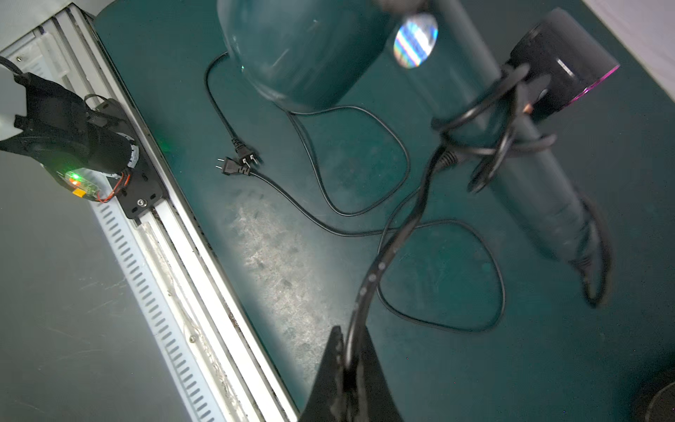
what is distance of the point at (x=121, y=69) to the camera 44.2 cm.
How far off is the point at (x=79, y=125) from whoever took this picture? 30.1 cm.
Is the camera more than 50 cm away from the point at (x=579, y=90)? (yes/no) No.
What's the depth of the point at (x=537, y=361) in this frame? 33.2 cm.
